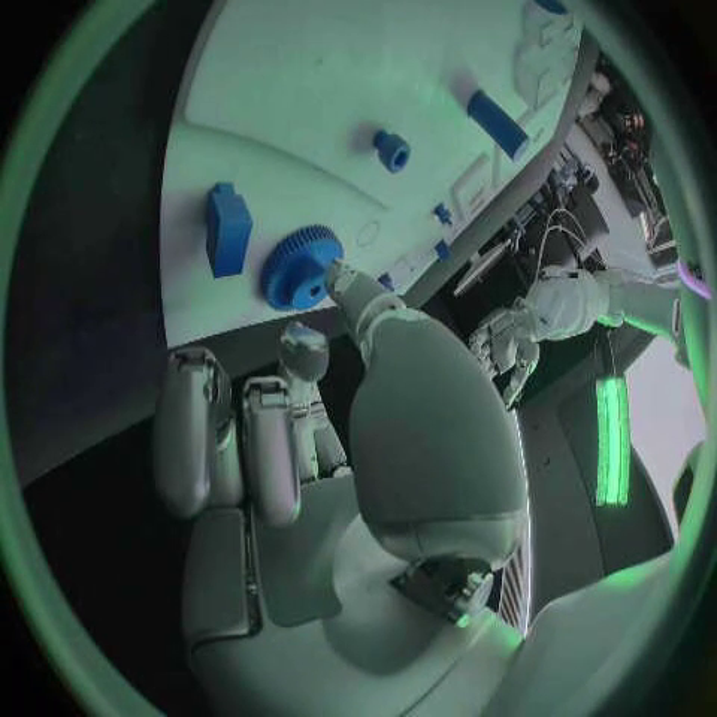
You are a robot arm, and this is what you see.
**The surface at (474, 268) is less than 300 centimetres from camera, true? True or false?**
true

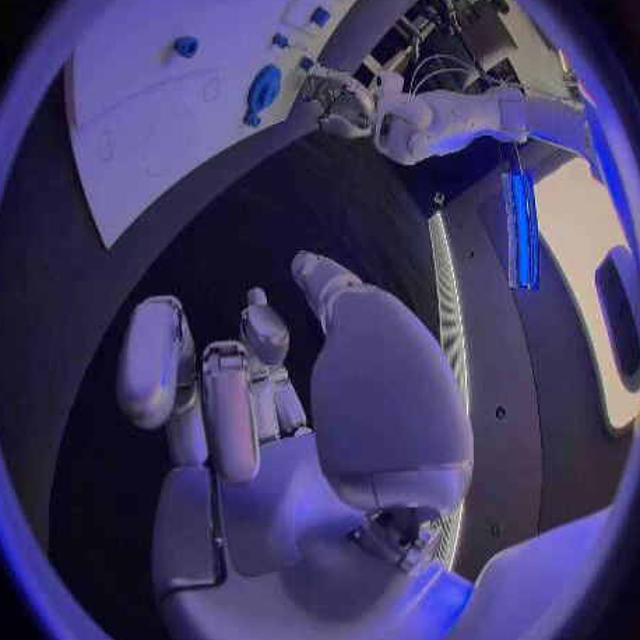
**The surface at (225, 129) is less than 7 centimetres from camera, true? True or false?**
false

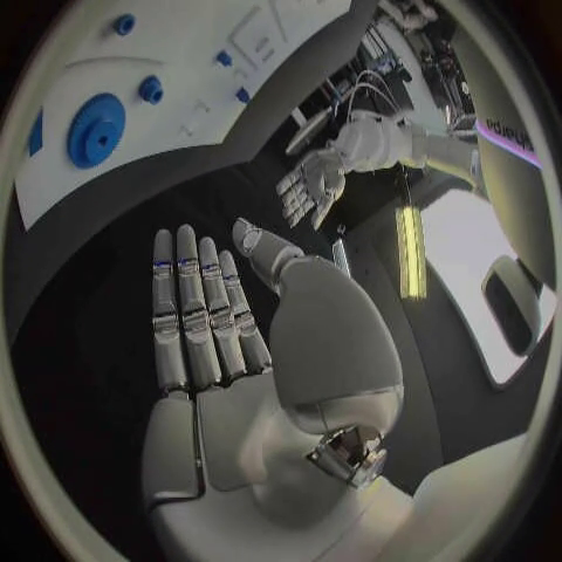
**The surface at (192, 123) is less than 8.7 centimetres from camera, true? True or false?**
false

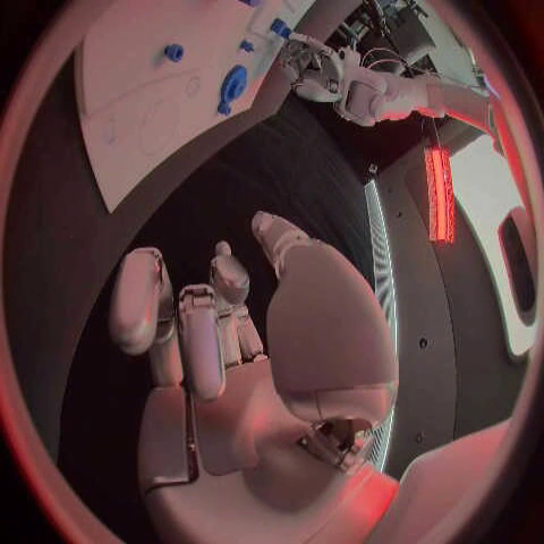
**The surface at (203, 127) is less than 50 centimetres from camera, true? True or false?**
true

